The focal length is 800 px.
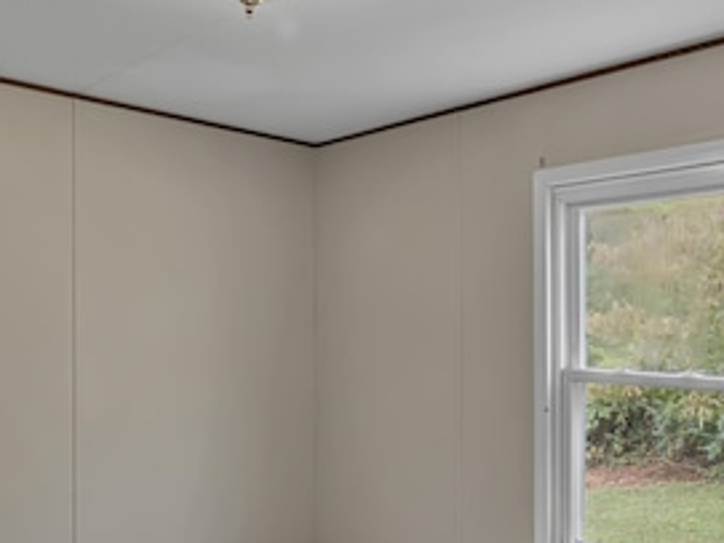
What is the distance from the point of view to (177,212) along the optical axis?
3.46 metres

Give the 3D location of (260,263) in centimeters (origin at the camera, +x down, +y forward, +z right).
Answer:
(-2, 374, -46)

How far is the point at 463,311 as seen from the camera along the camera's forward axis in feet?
10.6

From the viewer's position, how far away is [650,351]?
2.70 m

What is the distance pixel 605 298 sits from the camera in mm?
2869

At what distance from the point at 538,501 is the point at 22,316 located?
2.00 m

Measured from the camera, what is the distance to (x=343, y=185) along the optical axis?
3820mm

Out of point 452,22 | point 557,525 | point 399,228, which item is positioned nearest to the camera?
point 452,22

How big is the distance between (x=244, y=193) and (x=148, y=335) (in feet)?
2.59

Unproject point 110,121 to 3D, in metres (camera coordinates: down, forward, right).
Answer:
(-0.57, 3.28, -0.97)

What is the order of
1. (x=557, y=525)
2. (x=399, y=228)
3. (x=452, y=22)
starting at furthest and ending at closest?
1. (x=399, y=228)
2. (x=557, y=525)
3. (x=452, y=22)

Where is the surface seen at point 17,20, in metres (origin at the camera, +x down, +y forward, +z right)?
(-0.70, 2.45, -0.98)

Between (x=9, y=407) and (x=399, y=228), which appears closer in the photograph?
(x=9, y=407)

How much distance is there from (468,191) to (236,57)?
1043 millimetres

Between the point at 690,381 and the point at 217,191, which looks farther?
the point at 217,191

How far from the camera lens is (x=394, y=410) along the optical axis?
3493 mm

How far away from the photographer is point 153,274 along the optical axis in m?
3.37

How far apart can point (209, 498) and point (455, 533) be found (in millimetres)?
1088

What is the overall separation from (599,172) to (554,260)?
372 mm

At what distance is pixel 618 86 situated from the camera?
2.74 meters

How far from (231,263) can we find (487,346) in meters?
1.23

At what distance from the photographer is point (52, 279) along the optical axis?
10.1ft

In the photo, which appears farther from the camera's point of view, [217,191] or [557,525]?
[217,191]
